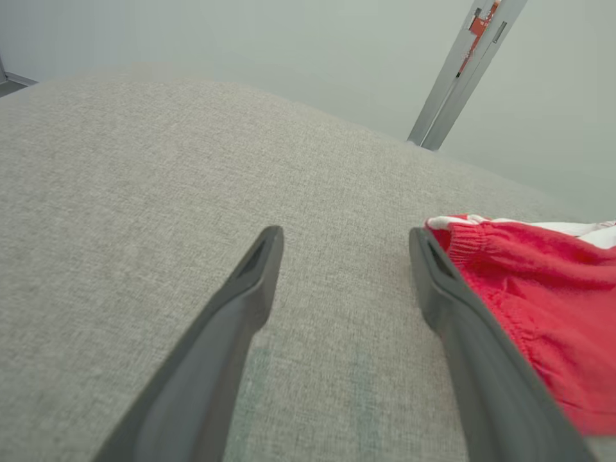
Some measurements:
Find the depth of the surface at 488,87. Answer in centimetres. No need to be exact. 55
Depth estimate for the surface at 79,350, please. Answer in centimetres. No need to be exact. 14
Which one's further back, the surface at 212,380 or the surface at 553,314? surface at 553,314
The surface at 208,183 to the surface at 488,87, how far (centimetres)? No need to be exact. 58
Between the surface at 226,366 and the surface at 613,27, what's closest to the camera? surface at 226,366
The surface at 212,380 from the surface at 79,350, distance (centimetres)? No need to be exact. 11
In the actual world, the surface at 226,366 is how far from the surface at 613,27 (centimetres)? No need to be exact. 74
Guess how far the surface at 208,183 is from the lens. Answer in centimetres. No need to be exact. 22
